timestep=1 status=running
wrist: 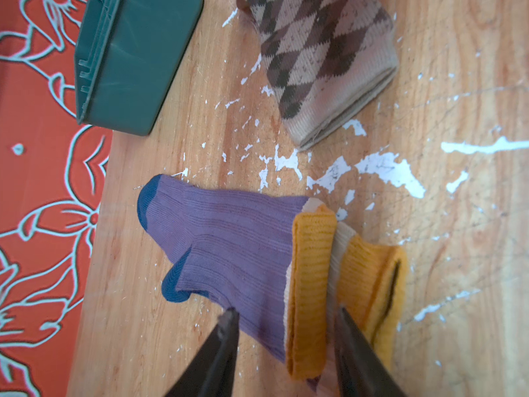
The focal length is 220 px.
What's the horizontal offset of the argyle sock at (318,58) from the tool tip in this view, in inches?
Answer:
1.0 to the right
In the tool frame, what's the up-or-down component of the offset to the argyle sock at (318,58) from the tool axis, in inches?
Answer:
3.8 up
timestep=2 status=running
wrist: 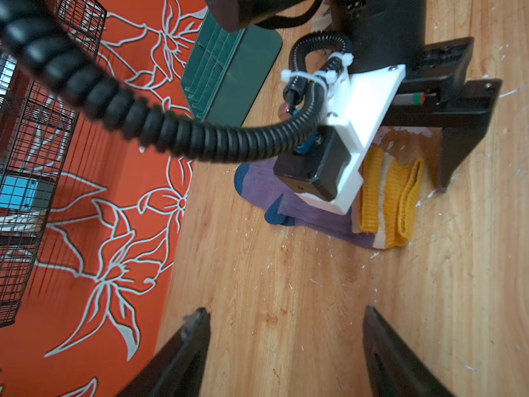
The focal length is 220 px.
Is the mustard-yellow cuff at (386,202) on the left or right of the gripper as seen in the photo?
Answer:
right
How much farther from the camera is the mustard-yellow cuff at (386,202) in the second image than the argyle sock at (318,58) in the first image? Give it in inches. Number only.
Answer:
2.7
